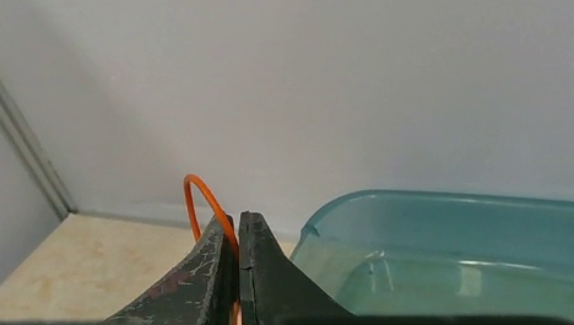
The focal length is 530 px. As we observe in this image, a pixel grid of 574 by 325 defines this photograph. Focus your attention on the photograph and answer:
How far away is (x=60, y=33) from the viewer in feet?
2.40

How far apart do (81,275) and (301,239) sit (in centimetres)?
38.9

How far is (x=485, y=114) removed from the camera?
0.56m

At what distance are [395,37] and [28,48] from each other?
1.825 ft

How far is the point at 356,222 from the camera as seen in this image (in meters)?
0.67

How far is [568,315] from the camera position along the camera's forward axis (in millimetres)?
561

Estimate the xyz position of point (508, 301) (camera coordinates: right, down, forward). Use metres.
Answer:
(0.239, 0.150, 0.592)

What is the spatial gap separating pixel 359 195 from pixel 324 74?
16.0 centimetres

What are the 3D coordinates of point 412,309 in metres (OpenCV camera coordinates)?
(0.141, 0.166, 0.613)

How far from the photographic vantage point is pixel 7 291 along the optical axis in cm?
82.3

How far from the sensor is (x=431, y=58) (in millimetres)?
544

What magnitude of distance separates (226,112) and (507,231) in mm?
370

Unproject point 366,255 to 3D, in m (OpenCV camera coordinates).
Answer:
(0.100, 0.118, 0.685)

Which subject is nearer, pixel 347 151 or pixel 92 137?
pixel 347 151

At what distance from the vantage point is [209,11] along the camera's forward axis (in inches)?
24.14

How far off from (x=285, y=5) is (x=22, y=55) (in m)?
0.47

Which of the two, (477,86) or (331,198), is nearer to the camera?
(477,86)

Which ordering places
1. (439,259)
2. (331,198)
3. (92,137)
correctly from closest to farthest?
1. (439,259)
2. (331,198)
3. (92,137)

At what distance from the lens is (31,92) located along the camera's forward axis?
84.3cm

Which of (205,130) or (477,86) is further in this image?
(205,130)

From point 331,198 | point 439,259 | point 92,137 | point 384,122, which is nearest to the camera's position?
point 384,122

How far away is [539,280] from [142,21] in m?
0.56

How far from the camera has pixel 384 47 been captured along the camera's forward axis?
1.828 ft
